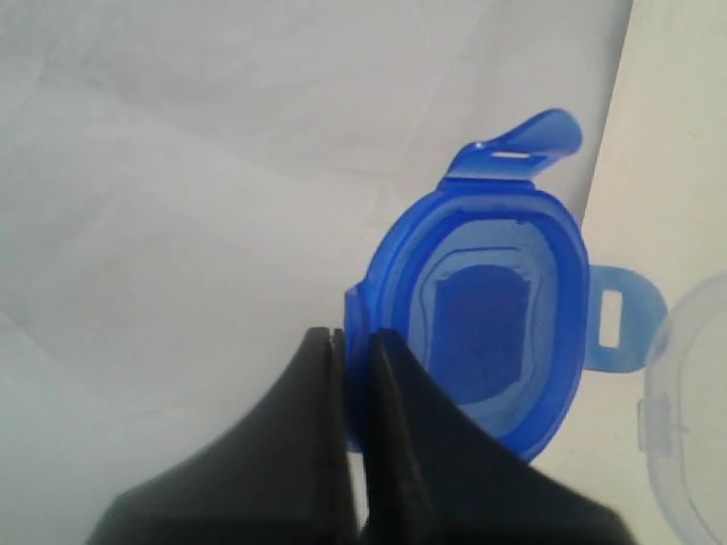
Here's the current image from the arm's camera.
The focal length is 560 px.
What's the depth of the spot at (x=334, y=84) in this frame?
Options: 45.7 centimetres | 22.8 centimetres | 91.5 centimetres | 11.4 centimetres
45.7 centimetres
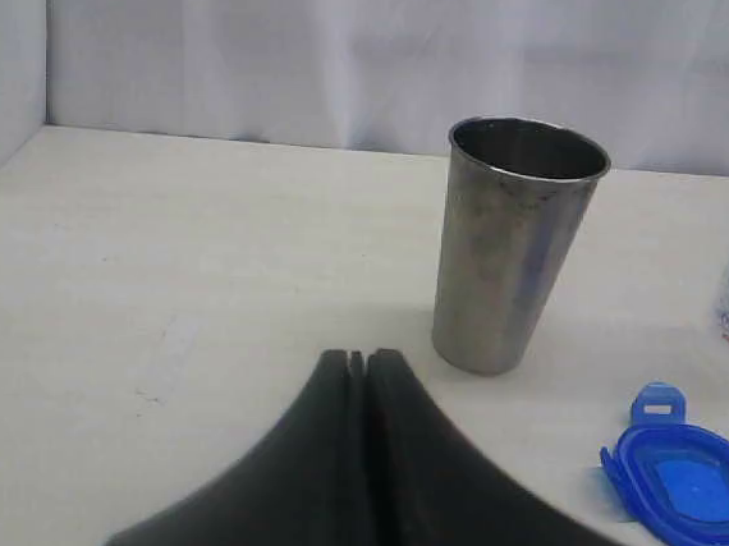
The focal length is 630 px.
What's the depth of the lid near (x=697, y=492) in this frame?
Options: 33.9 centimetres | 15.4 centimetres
33.9 centimetres
